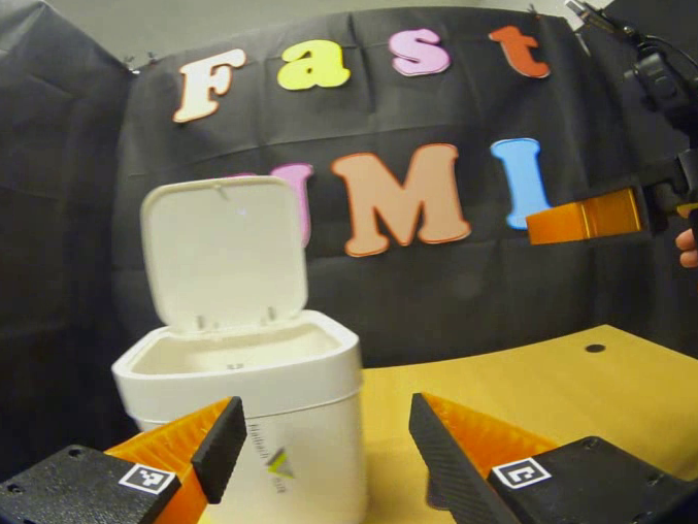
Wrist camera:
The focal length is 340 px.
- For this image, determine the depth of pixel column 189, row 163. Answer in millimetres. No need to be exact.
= 855
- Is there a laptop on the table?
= No, there's no laptop in view.
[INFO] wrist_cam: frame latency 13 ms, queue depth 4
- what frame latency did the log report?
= 13 ms
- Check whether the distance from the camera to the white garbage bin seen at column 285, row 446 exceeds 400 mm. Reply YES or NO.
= NO
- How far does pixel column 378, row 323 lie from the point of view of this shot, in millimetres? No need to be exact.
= 794
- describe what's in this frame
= A white bin with its lid up sits on a light wood-look table between two orange and black gripper fingers, with colorful letters on a black cloth behind it and another orange-tipped gripper at the right.
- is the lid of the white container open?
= Yes, it's open.
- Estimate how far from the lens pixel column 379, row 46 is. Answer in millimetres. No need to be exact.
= 810
